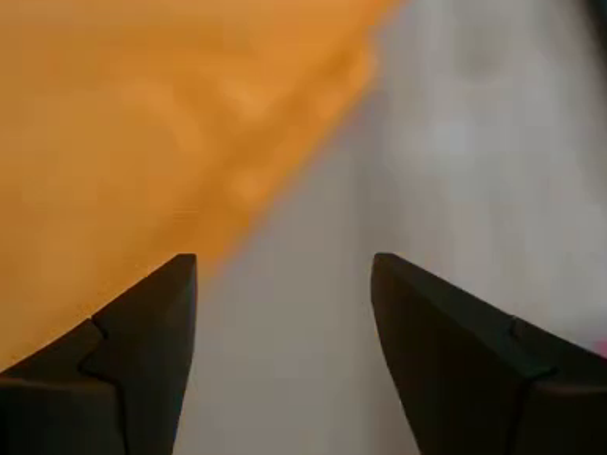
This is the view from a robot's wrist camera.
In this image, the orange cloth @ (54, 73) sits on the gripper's left.
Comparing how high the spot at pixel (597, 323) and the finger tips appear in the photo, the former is lower.
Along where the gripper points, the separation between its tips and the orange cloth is 8.7 cm.
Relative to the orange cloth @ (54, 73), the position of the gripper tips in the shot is lower.
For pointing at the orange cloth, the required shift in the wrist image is up.
